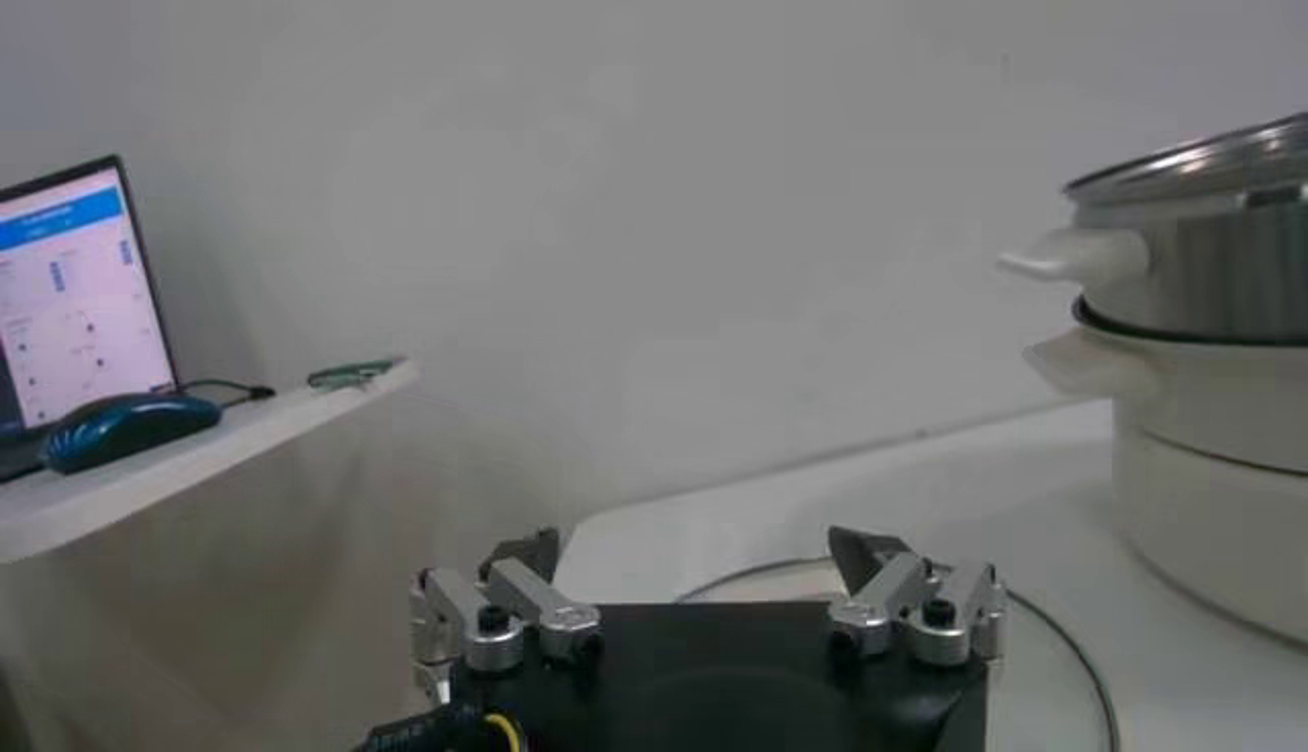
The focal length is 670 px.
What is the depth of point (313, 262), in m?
0.70
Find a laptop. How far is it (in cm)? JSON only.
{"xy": [84, 340], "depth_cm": 64.9}
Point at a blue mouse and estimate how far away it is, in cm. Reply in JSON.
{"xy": [125, 424], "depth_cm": 43.0}
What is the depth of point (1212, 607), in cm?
34.0
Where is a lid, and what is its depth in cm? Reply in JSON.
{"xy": [1215, 172], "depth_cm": 27.0}
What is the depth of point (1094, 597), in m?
0.37
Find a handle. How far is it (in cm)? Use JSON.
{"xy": [1088, 256], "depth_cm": 31.9}
